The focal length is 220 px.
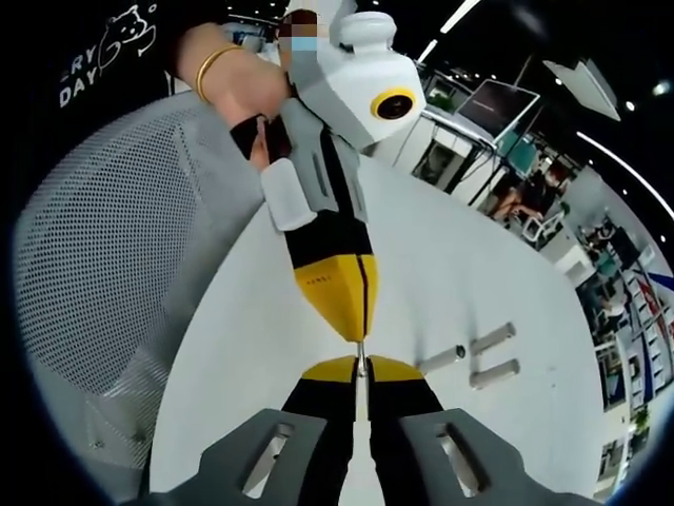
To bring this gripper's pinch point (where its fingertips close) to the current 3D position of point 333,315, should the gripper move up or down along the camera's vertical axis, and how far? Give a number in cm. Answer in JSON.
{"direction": "up", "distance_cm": 3.4}

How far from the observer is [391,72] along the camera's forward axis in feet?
0.279

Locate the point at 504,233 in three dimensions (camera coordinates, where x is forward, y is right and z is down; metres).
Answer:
(0.546, 0.455, -0.072)

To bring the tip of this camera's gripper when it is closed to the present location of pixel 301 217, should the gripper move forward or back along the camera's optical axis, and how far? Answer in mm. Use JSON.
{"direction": "back", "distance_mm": 33}

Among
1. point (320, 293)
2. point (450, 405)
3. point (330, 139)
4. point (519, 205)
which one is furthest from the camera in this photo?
point (519, 205)

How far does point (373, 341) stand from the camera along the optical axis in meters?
0.215

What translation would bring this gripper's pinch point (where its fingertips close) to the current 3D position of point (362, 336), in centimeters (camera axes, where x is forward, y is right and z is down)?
(-1.4, 0.2, -2.1)

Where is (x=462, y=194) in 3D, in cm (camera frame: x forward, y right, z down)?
(191.1, 107.9, -61.0)

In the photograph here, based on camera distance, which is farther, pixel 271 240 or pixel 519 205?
pixel 519 205

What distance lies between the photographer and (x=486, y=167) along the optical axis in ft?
5.427

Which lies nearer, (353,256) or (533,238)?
(353,256)

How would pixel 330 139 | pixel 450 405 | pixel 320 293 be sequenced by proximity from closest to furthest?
pixel 320 293 → pixel 330 139 → pixel 450 405

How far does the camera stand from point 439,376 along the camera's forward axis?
21.0 centimetres

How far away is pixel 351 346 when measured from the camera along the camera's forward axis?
0.669 ft

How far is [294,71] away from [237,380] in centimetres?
22.2

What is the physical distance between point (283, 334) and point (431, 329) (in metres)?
0.169

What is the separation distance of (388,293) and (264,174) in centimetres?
20.5

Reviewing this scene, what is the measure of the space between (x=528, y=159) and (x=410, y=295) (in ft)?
5.712

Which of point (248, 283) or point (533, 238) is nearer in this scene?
point (248, 283)

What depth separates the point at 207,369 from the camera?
0.142m

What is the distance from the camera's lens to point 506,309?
326 millimetres

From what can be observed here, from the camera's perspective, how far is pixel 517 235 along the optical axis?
1.915m

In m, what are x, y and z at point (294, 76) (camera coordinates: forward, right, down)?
(0.090, -0.031, -0.100)

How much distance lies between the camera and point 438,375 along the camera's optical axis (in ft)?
0.689

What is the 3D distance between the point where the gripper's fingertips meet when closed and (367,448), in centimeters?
10.6

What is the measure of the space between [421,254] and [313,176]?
0.871 ft

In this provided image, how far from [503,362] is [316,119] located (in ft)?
1.210
